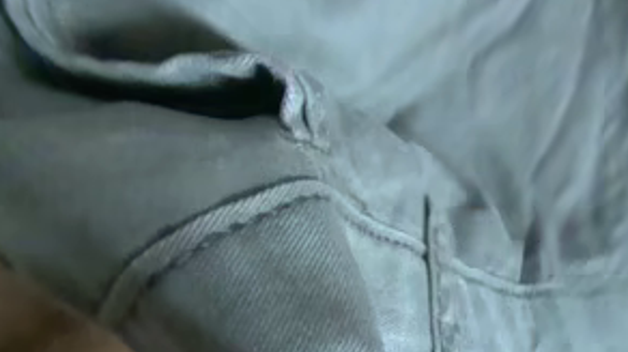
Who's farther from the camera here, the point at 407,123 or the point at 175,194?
the point at 407,123
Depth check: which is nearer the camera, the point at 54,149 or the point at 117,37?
the point at 54,149
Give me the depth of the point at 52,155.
approximately 10.0 cm
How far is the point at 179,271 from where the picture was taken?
approximately 9.0 cm
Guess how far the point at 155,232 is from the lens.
approximately 9.3 cm
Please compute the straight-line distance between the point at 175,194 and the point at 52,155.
approximately 1.9 cm
